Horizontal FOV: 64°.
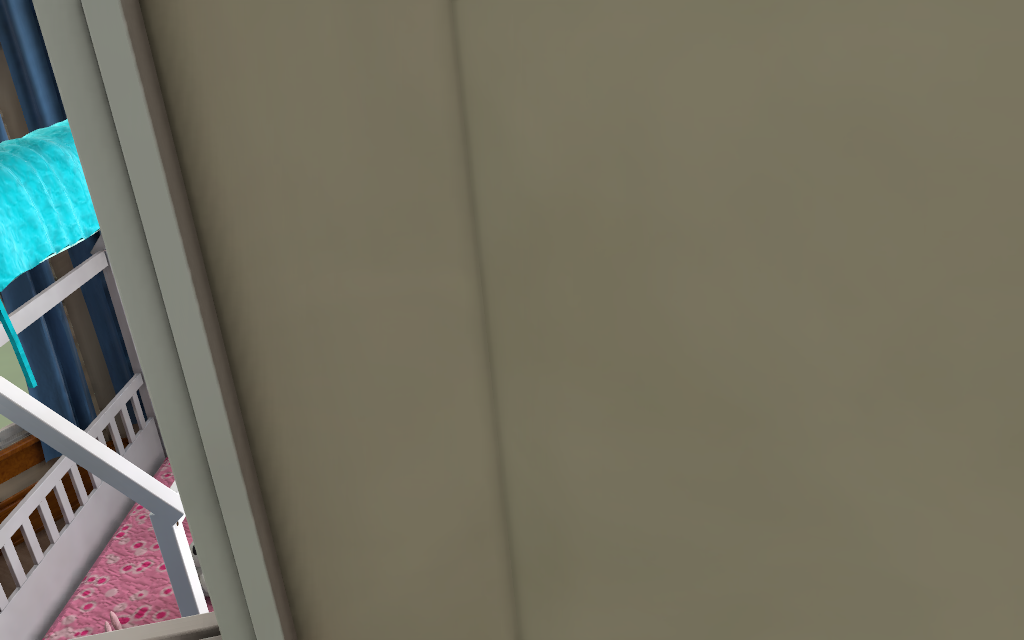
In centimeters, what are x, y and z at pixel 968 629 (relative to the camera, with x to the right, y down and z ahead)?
(42.5, 28.8, 75.7)

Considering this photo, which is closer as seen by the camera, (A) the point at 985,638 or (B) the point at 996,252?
(B) the point at 996,252

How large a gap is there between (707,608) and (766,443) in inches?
9.25

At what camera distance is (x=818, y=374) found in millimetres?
733

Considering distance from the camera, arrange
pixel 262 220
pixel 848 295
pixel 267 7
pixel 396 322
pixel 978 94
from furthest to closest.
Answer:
pixel 396 322 → pixel 262 220 → pixel 267 7 → pixel 848 295 → pixel 978 94

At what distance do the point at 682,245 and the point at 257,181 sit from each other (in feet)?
1.366

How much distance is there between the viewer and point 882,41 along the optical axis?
60.6 cm

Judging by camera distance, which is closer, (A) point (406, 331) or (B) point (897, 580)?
(B) point (897, 580)

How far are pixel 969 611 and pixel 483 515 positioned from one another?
523mm

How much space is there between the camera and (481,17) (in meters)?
0.762

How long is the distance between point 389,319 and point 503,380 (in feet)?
0.484

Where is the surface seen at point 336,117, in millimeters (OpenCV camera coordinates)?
(-171, -197, 791)

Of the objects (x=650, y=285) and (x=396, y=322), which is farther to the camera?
(x=396, y=322)

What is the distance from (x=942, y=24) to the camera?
58.3cm

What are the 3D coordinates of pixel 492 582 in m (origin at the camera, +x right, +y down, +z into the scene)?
(-0.025, 0.337, 1.044)

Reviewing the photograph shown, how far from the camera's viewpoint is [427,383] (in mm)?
919

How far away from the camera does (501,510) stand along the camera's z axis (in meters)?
1.004

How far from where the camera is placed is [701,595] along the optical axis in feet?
2.957

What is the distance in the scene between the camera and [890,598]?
0.785 m

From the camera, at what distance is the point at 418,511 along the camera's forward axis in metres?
0.982

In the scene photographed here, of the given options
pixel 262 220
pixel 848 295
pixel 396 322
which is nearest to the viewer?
pixel 848 295

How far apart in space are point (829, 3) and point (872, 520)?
0.462m

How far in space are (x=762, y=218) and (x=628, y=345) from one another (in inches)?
7.55
